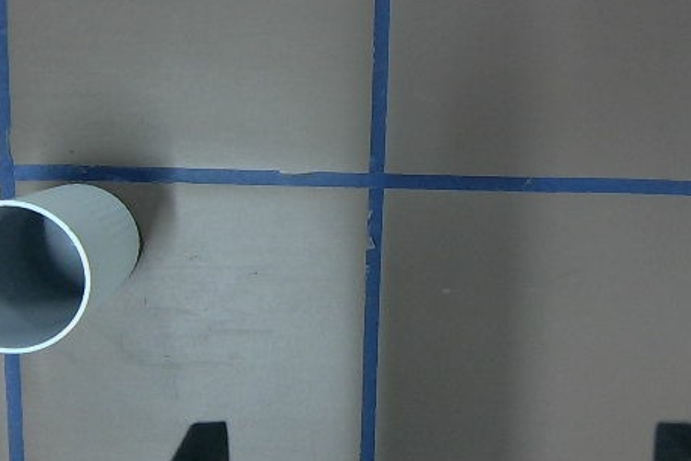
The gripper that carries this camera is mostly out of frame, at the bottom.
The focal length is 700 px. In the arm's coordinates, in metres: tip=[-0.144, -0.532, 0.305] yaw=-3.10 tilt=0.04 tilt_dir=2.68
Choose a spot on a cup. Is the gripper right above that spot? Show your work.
Cup: at (18, 268)
Spot straight below the gripper: (386, 219)
Error right in the picture ≈ -0.234 m
Error up in the picture ≈ -0.024 m
Picture right, in the arm's axes = (cos(yaw), sin(yaw)) = (cos(-3.10), sin(-3.10)) = (-0.999, -0.042)
Picture up, in the arm's axes = (-sin(yaw), cos(yaw)) = (0.042, -0.999)
Move = error right × picture right + error up × picture up = -0.234 × (-0.999, -0.042) + (-0.024) × (0.042, -0.999) = (0.233, 0.034) m
New position = tip + move = (-0.144, -0.532) + (0.233, 0.034) = (0.089, -0.498) m
Length of the move = √(0.233² + 0.034²) = 0.235 m
Lined up (within 0.02 m)? 0.235 ≥ 0.02, so no
